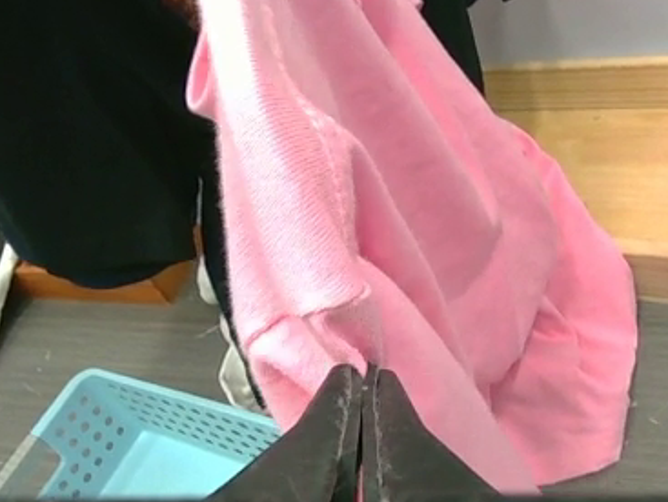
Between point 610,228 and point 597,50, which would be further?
point 597,50

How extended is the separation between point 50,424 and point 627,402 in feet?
1.366

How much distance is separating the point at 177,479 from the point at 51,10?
0.354 meters

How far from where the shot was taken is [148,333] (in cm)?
69.9

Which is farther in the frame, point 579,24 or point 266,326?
point 579,24

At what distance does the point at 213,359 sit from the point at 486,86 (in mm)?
378

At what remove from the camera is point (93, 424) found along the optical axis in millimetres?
571

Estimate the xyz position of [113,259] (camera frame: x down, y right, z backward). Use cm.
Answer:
(0.6, -13.3, -44.2)

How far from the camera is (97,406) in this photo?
1.872 feet

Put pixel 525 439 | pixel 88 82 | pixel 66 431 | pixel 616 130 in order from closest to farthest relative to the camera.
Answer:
1. pixel 88 82
2. pixel 525 439
3. pixel 66 431
4. pixel 616 130

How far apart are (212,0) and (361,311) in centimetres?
6.6

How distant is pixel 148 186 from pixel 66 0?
4.17 inches

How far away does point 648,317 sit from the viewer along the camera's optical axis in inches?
20.05

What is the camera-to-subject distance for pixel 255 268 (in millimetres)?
142

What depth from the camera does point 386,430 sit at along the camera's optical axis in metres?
0.103

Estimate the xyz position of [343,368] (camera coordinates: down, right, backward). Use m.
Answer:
(0.023, 0.002, -0.139)

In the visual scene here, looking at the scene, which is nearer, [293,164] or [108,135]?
[293,164]

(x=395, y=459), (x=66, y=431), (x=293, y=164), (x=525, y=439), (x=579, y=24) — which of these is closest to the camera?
(x=395, y=459)

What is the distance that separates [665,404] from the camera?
46.0cm

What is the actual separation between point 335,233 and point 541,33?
2.189 ft

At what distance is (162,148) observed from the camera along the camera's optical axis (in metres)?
0.432

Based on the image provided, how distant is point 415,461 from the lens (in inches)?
3.59

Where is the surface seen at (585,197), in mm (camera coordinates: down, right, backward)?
(-46, 217, -609)
